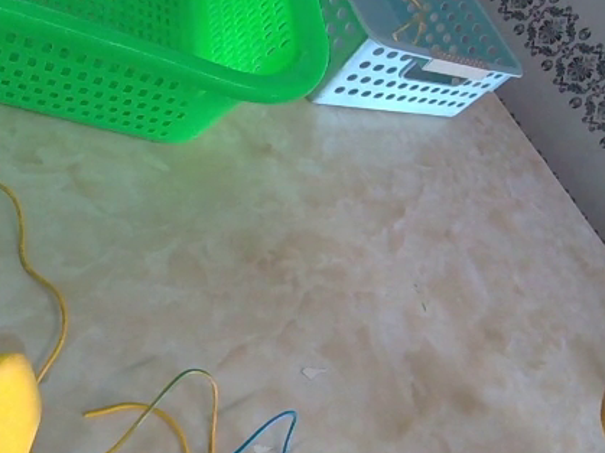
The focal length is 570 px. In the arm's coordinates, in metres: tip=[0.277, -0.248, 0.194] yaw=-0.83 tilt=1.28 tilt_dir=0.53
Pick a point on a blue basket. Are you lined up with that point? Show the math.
Blue basket: at (405, 45)
Where the gripper would land if it went straight down: below the image
Error right in the image ~ 0.128 m
Error up in the image ~ 0.309 m
Image right, in the arm's axes = (cos(yaw), sin(yaw)) = (cos(-0.83), sin(-0.83)) = (0.675, -0.738)
Image up, in the arm's axes = (-sin(yaw), cos(yaw)) = (0.738, 0.675)
Move = error right * image right + error up * image up = 0.128 * (0.675, -0.738) + 0.309 * (0.738, 0.675) = (0.314, 0.114) m
New position = tip + move = (0.277, -0.248) + (0.314, 0.114) = (0.591, -0.134) m
Distance to move = sqrt(0.314**2 + 0.114**2) = 0.334 m
Lined up (within 0.02 m)? 0.334 >= 0.02, so no
